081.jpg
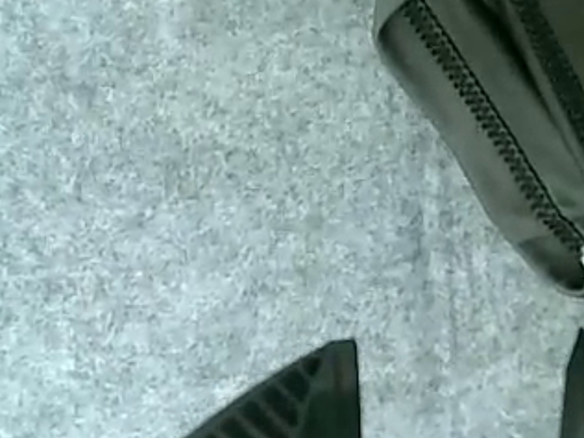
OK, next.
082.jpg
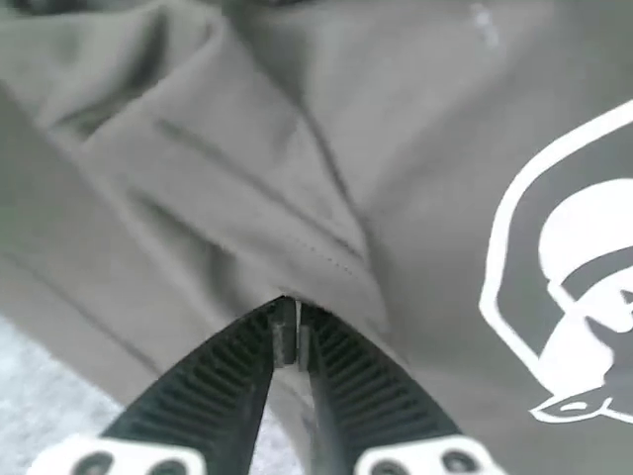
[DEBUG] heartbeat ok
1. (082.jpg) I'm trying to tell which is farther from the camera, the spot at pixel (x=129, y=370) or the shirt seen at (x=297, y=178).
The spot at pixel (x=129, y=370).
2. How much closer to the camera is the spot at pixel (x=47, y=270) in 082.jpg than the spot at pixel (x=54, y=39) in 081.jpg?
0.100 meters.
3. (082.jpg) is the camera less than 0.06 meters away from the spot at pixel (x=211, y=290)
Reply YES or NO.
NO.
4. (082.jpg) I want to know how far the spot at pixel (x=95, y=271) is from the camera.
About 0.135 meters.
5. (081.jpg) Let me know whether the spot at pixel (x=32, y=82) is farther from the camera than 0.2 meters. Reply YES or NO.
YES.
